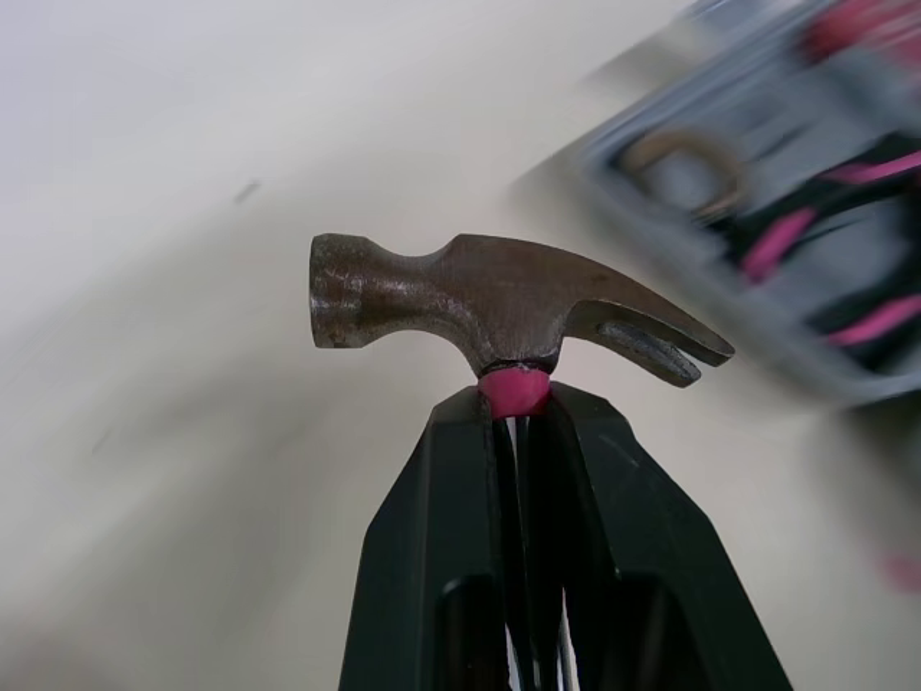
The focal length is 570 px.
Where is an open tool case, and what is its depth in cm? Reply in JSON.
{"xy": [785, 216], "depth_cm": 17.3}
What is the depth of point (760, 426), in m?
0.159
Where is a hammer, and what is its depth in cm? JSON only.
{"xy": [488, 305], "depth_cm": 9.6}
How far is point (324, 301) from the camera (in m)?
0.092
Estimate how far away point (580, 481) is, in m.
0.068
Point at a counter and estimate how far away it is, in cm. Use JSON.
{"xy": [186, 432], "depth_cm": 16.4}
